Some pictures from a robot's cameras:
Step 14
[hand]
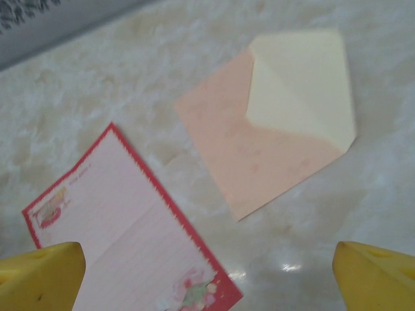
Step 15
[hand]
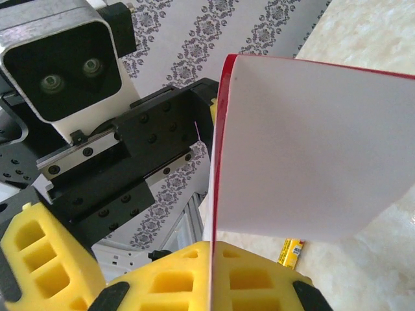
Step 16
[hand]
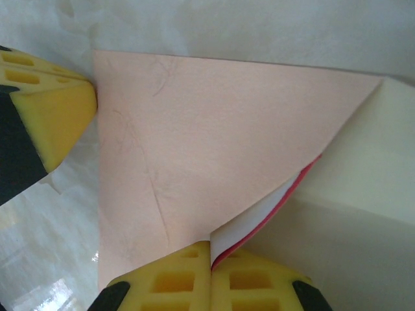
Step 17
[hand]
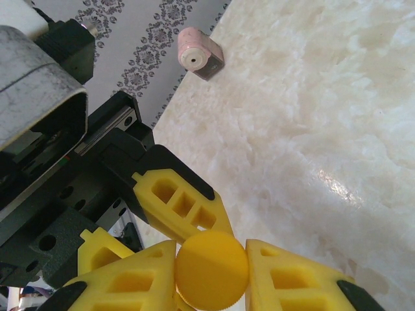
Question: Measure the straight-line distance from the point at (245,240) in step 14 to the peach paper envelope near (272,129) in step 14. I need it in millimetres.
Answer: 107

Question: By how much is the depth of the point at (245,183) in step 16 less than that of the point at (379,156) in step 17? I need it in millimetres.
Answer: 183

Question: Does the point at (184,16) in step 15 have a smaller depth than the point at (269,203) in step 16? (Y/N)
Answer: N

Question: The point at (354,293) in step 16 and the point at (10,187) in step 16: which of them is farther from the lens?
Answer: point at (10,187) in step 16

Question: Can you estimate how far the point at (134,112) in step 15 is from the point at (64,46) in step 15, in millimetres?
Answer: 57

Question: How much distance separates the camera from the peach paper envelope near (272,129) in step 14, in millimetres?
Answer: 249

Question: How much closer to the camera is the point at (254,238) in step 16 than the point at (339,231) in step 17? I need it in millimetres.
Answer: 186

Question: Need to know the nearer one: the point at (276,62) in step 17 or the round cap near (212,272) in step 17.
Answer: round cap near (212,272) in step 17

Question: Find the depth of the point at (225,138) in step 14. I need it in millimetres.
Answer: 266

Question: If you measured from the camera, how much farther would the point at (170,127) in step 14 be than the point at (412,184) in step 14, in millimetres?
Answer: 104

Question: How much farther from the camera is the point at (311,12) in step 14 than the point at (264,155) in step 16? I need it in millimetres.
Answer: 197

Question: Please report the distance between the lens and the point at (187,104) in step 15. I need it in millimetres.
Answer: 168

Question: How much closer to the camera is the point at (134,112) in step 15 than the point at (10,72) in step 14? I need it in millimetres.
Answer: 329

